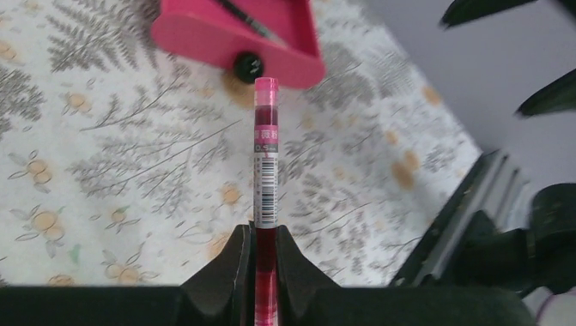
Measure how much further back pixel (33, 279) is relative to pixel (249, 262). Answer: 9.4 cm.
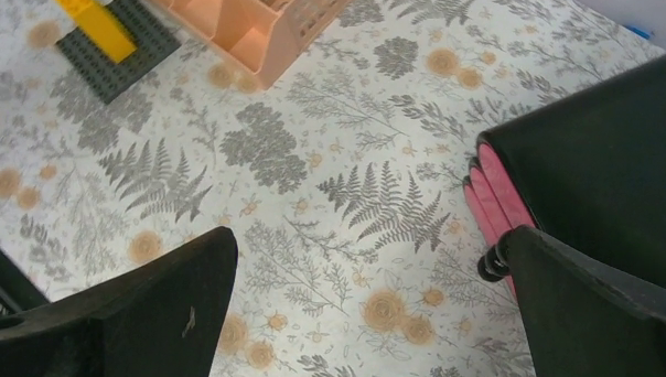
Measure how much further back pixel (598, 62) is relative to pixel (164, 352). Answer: 45.8 cm.
